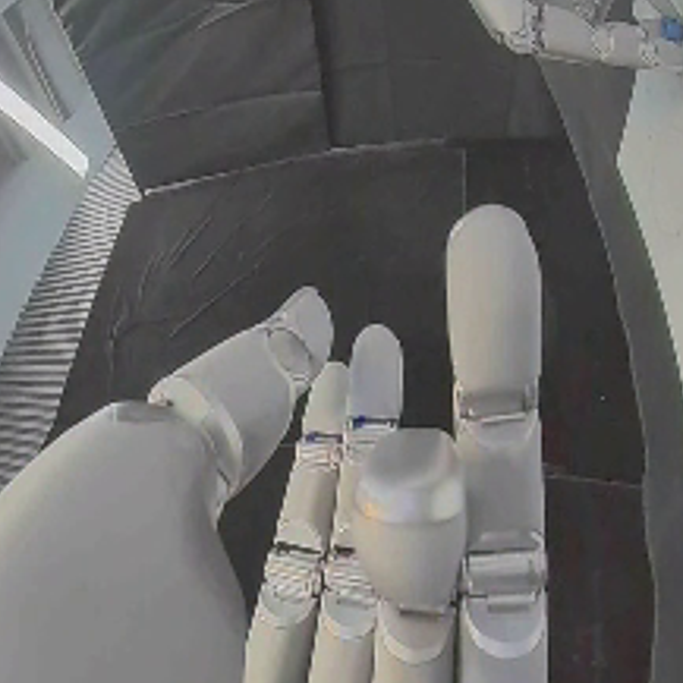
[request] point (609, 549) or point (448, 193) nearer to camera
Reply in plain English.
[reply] Point (609, 549).
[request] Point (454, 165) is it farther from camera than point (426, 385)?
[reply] yes
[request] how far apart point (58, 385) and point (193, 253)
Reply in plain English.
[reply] Estimated: 0.520 metres.
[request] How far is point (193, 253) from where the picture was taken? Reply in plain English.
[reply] It's roughly 1.246 metres from the lens.
